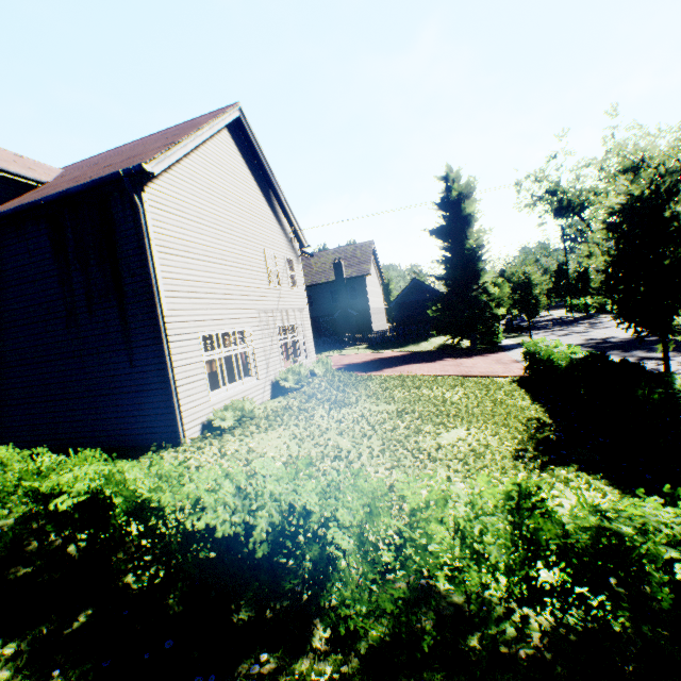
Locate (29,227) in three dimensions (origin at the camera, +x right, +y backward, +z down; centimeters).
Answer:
(-880, -963, -321)

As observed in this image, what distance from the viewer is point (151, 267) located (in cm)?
853

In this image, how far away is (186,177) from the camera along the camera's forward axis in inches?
402

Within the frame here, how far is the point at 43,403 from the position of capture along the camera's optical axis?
33.3 feet

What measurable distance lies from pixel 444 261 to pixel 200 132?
20.4 m

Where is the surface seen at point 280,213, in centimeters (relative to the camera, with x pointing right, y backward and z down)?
(-291, -1650, -616)

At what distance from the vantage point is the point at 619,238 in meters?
10.8

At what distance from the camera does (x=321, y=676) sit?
3.29m

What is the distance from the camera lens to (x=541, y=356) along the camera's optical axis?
13469mm

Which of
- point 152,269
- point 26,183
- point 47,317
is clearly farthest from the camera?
point 26,183

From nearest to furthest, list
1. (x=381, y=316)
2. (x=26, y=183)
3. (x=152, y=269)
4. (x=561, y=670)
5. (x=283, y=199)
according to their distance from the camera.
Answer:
(x=561, y=670) < (x=152, y=269) < (x=26, y=183) < (x=283, y=199) < (x=381, y=316)

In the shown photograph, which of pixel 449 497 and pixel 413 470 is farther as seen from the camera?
pixel 413 470

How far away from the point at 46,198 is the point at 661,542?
13.0 meters

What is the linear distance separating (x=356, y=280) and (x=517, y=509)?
3322 centimetres

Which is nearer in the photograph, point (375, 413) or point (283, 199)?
point (375, 413)

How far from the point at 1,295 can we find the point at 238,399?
7.65m

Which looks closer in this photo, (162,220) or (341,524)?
(341,524)

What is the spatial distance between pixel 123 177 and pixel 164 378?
4.98 m

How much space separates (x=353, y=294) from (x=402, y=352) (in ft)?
37.1

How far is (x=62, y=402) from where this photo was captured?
391 inches

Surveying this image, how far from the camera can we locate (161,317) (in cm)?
862

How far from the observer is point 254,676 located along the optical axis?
10.8 feet

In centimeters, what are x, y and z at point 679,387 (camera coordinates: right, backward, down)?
(690, -693, 96)
